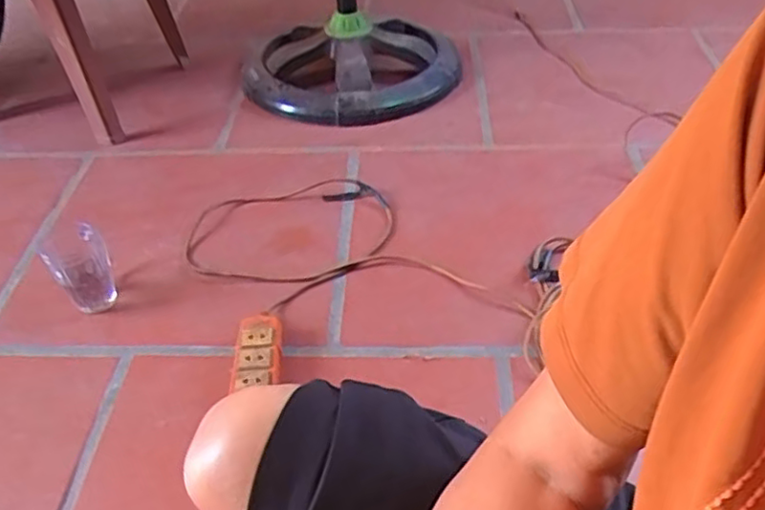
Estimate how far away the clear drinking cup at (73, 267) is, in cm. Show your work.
Opposite edges: (58, 227), (111, 307)
Physical size ≈ 14.1 cm
Size in the image = sqrt((111 - 58)^2 + (307 - 227)^2) = 96 px
Focal length ≈ 650 px
Depth = focal length * physical size / size in the image = 650 * 14.1 / 96 = 95.5 cm
